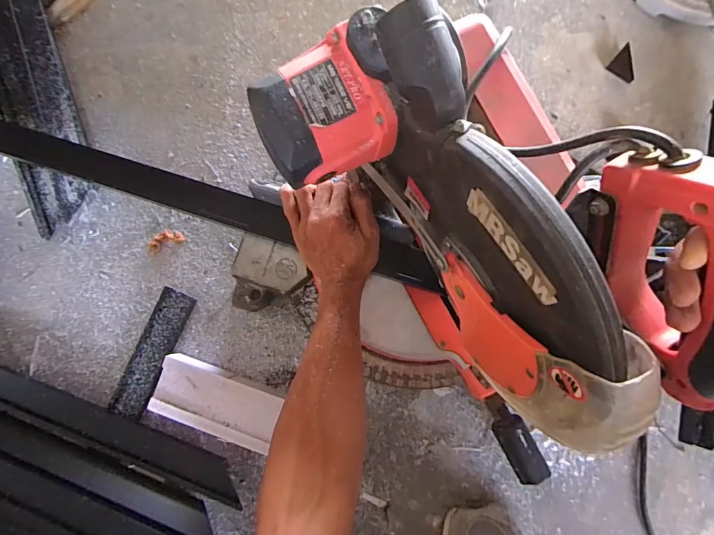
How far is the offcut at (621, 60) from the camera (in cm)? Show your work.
Edge pixels: (629, 43), (605, 69)
True span: about 5.3 cm
Apparent span = sqrt((629 - 605)^2 + (69 - 43)^2) = 35 px
Focal length: about 410 px
Depth = focal length * true span / apparent span = 410 * 5.3 / 35 = 62.1 cm
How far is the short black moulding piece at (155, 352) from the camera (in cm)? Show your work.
Edge pixels: (182, 292), (122, 415)
True span: about 19.7 cm
Apparent span = sqrt((182 - 122)^2 + (415 - 292)^2) = 137 px
Depth = focal length * true span / apparent span = 410 * 19.7 / 137 = 59.0 cm
